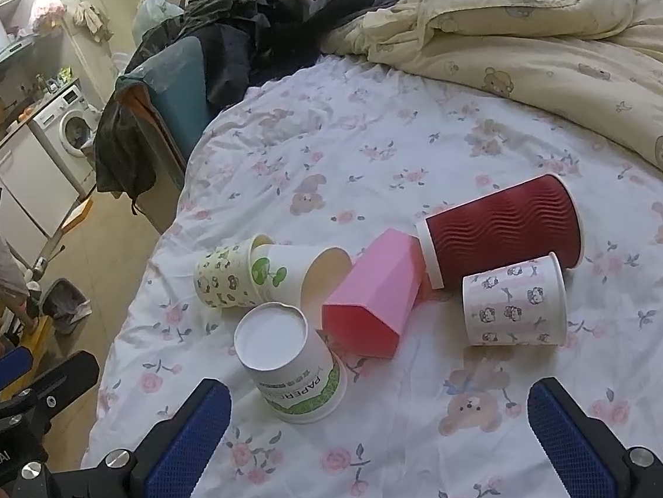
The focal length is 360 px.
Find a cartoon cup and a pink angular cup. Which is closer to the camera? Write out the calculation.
Cartoon cup: at (219, 279), depth ≈ 30.2 cm
Pink angular cup: at (372, 291), depth ≈ 25.6 cm
Comparison: 25.6 < 30.2
Closer: pink angular cup
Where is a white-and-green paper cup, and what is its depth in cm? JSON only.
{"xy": [290, 367], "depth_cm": 21.4}
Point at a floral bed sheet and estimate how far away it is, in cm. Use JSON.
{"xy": [393, 476], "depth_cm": 21.7}
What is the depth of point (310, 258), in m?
0.276
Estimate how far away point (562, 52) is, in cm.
42.5
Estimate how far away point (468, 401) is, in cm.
24.2
